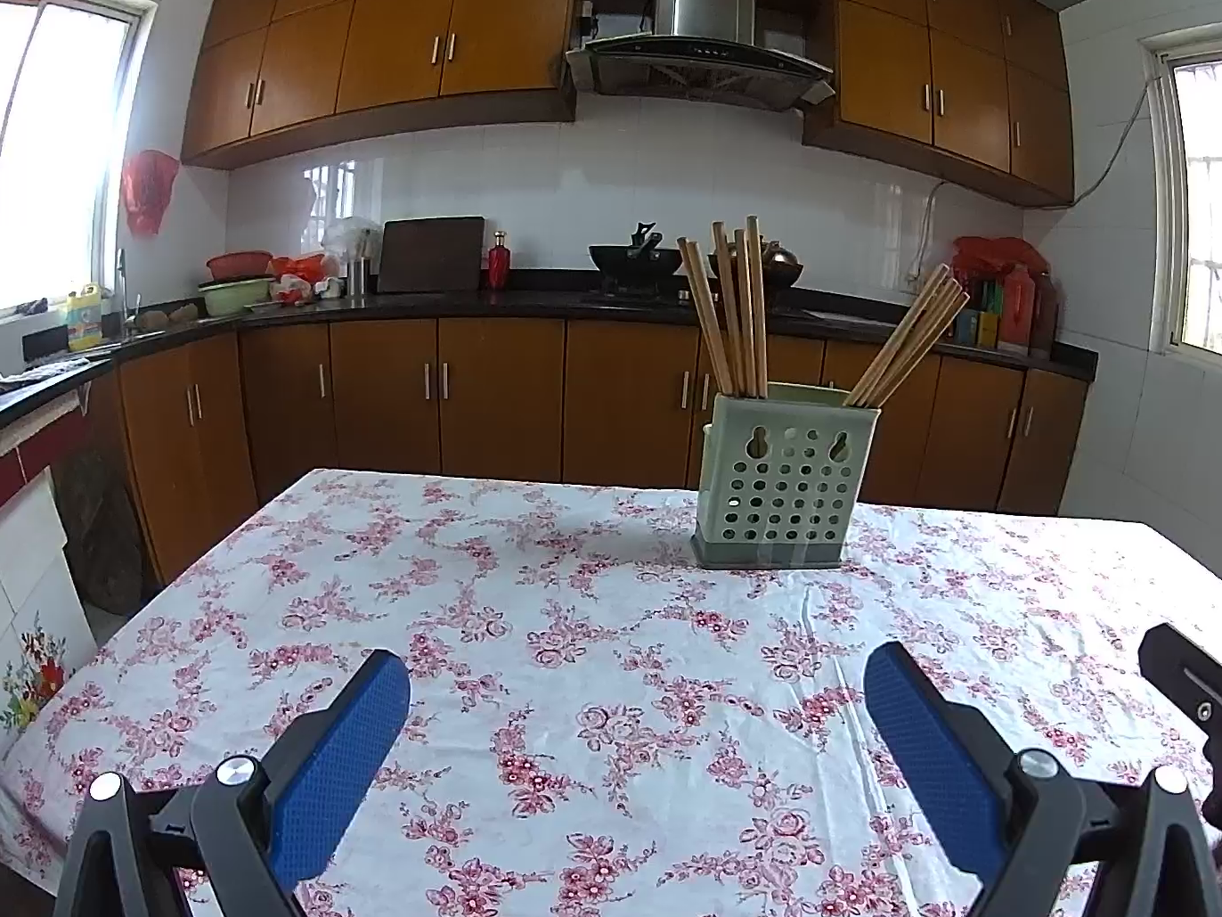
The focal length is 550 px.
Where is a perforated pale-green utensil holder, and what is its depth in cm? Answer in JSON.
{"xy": [780, 475], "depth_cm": 40.2}
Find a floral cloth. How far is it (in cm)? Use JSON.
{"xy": [637, 825], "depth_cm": 20.9}
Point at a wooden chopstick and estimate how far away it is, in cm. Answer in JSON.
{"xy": [691, 254], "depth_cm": 31.2}
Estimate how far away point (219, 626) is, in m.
0.28
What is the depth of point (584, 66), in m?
1.36
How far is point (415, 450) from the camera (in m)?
1.56
